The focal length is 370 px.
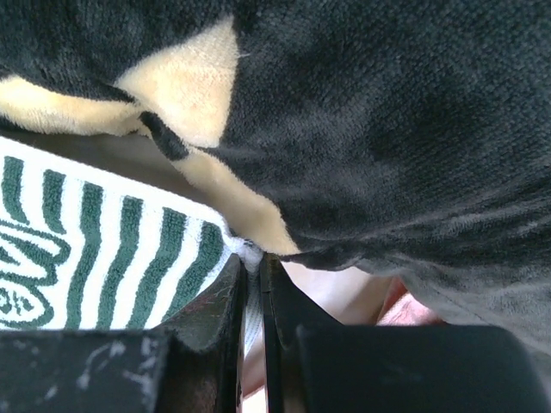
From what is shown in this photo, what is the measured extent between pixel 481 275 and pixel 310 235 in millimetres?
72

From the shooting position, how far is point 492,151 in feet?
0.320

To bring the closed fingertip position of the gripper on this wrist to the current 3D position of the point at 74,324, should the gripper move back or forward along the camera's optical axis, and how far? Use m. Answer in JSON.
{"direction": "forward", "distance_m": 0.039}

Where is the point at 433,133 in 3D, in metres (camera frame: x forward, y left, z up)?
(0.097, -0.041, 0.019)

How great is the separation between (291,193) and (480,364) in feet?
0.381

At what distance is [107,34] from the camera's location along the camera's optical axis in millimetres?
94

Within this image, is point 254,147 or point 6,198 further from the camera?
point 6,198

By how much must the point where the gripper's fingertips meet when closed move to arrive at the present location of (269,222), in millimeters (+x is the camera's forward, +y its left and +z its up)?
(22, -5, 14)

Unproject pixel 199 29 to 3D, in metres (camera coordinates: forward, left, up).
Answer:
(0.087, 0.018, 0.042)

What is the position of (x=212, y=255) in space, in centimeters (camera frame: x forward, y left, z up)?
(15.3, 2.6, -2.0)

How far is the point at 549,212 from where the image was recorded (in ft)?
0.377

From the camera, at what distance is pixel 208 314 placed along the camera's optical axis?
8.4 cm

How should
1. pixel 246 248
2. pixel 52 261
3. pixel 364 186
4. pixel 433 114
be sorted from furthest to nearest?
pixel 52 261
pixel 246 248
pixel 364 186
pixel 433 114

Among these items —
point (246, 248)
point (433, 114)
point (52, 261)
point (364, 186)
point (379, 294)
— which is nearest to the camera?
point (433, 114)

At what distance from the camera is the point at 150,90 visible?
112 mm

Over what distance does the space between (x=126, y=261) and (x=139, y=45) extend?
103mm

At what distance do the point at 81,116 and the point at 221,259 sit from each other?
0.274 feet

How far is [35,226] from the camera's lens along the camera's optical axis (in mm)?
163

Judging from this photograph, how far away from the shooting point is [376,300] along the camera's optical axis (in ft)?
0.887

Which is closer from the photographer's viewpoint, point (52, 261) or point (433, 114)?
point (433, 114)

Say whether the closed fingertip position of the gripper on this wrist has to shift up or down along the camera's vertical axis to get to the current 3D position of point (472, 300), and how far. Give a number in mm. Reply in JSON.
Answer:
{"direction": "down", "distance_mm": 25}

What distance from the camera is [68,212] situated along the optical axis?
15.7cm

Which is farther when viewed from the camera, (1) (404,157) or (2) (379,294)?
(2) (379,294)

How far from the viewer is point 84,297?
0.180 metres

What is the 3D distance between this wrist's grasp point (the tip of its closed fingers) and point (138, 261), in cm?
5.7

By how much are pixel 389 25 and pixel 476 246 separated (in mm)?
95
